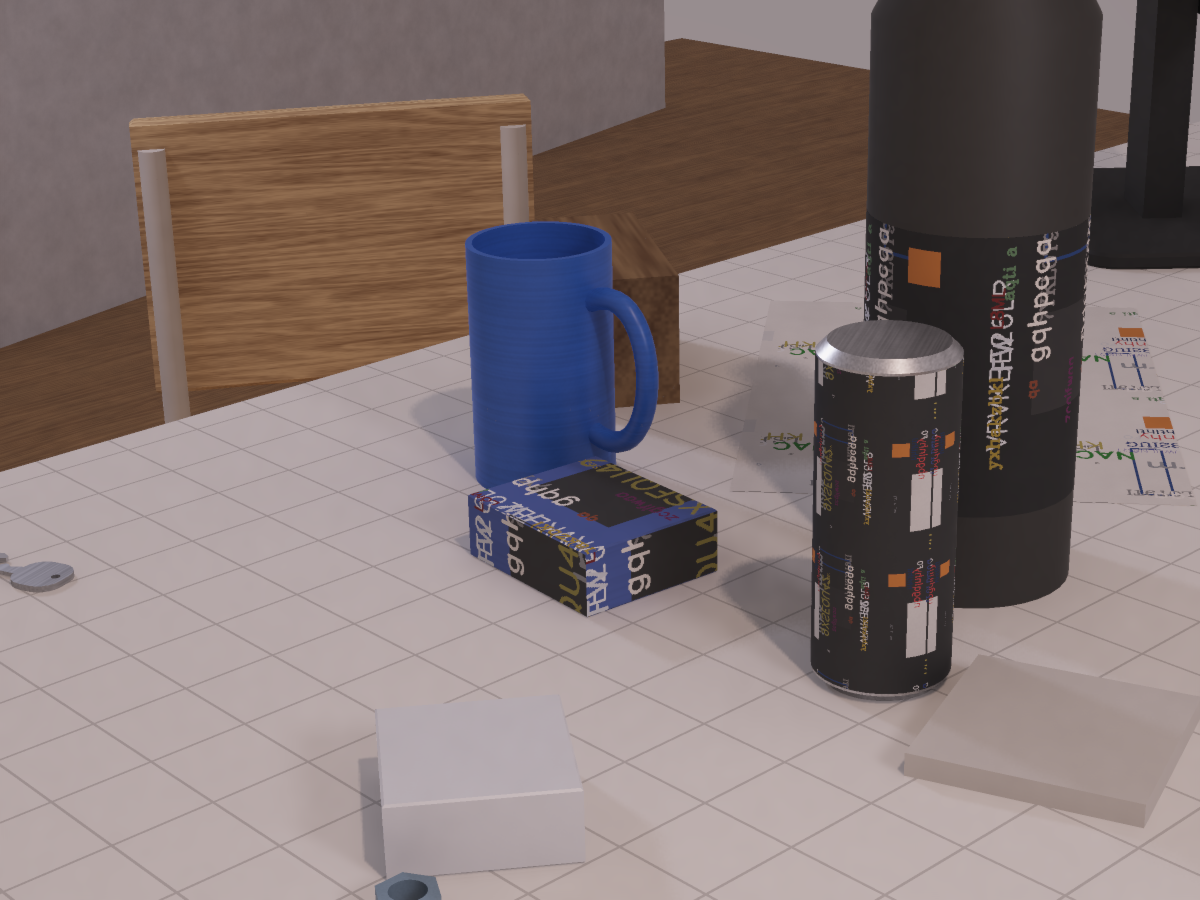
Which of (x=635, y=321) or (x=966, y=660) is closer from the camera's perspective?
(x=966, y=660)

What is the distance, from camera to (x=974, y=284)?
82.7 cm

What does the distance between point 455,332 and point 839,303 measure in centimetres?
115.3

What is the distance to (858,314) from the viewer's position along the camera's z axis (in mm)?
1243

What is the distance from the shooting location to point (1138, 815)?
28.14 inches

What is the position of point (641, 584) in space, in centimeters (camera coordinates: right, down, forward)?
(1.7, 5.5, 88.8)

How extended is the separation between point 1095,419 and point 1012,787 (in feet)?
1.249

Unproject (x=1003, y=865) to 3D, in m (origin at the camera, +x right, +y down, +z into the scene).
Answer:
(0.130, 0.134, 0.696)

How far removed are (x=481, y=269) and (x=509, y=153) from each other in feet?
4.469

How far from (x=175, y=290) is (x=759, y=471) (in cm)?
138.4

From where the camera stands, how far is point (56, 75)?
14.003 feet

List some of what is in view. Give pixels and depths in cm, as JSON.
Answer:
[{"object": "box", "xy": [593, 534], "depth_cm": 88.1}, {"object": "tile", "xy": [1056, 739], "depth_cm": 75.4}]

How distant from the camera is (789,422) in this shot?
1.080 meters

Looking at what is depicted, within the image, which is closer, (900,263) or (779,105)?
(900,263)

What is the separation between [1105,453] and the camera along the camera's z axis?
103.1 centimetres

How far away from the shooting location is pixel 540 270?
95.4 cm

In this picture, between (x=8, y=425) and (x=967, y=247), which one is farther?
(x=8, y=425)

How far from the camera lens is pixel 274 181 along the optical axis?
2.276 meters
